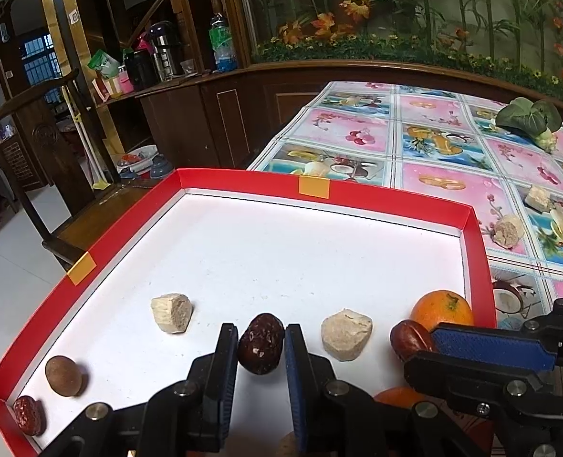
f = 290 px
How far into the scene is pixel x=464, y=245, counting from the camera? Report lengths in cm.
It's 18.1 centimetres away.

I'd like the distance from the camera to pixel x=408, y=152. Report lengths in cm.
Roughly 33.9 centimetres from the viewpoint.

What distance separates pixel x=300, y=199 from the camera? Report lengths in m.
0.241 metres, roughly.

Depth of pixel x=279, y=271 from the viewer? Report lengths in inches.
Around 7.5 inches.

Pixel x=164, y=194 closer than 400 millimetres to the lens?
Yes.

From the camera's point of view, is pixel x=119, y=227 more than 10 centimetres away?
Yes.

